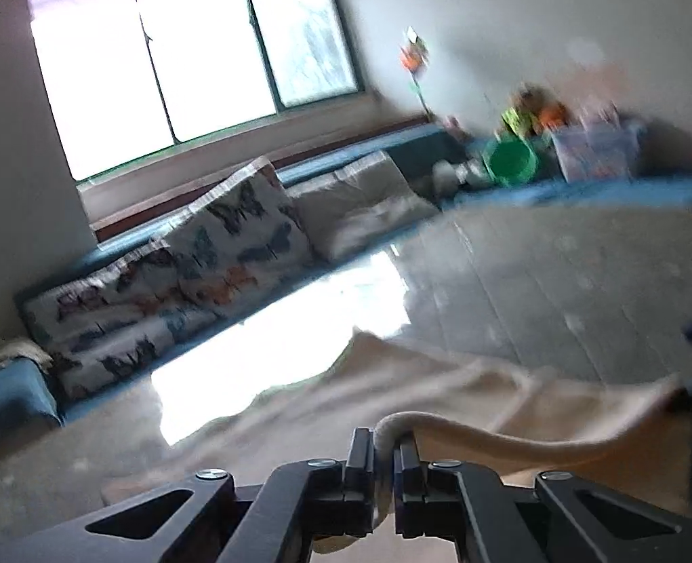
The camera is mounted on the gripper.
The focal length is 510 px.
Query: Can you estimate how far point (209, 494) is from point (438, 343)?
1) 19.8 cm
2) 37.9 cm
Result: 2
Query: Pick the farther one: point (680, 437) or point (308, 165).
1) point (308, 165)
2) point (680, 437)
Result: 1
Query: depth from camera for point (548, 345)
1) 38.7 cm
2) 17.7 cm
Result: 1
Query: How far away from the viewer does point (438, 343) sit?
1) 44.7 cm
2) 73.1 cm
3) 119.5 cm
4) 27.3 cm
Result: 1
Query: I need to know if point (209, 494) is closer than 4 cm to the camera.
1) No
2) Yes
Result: 1
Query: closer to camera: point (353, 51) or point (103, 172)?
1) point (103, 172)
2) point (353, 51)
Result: 1
